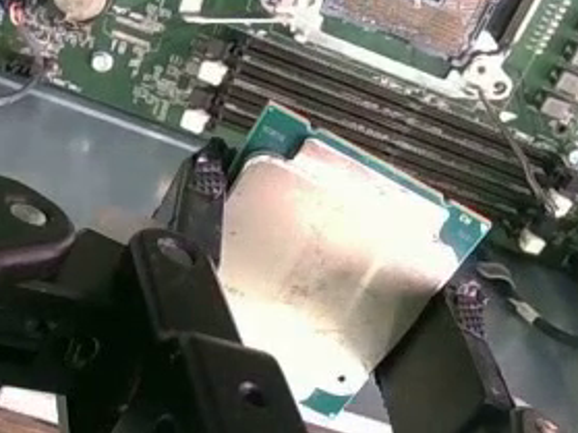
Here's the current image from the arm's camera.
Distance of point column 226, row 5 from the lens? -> The depth is 12.2 in.
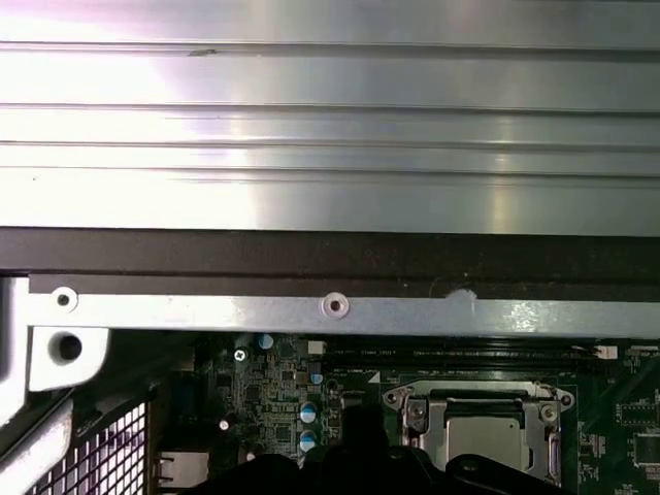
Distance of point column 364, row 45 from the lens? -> The depth is 9.8 in.
